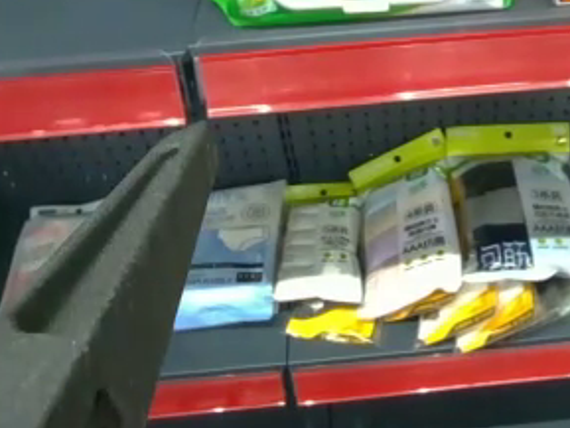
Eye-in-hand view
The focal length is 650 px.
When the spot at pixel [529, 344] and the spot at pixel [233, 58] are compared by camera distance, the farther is the spot at pixel [529, 344].
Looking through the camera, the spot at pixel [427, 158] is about 781 mm away.
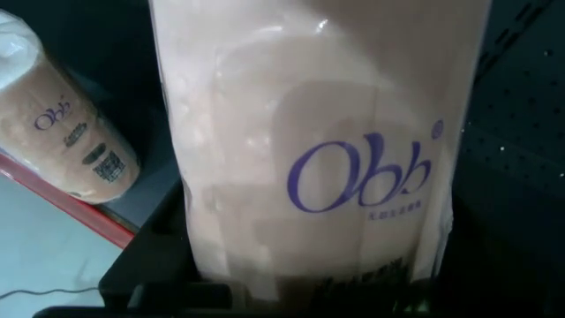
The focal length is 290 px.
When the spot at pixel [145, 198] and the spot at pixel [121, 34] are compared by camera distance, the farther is the spot at pixel [121, 34].
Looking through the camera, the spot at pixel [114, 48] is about 465 mm away.
